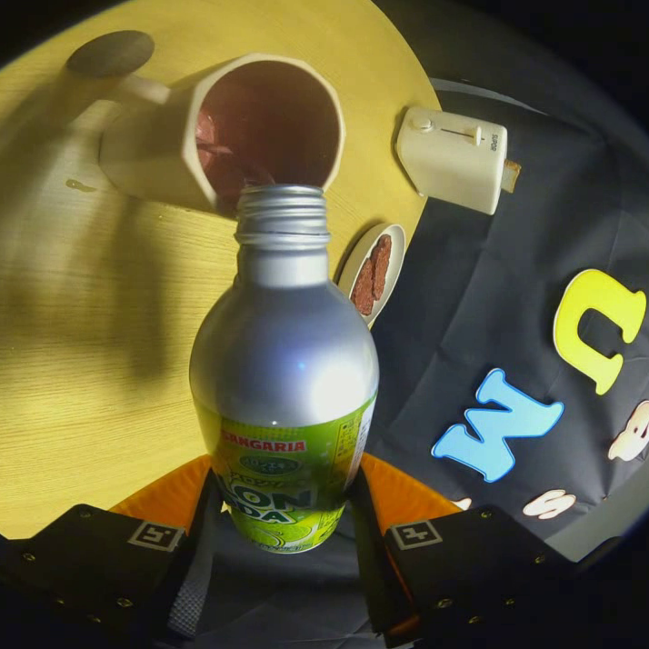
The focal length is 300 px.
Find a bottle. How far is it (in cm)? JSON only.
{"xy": [284, 367], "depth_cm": 7.5}
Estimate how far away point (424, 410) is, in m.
0.718
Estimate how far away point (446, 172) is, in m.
0.343
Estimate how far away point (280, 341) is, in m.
0.076
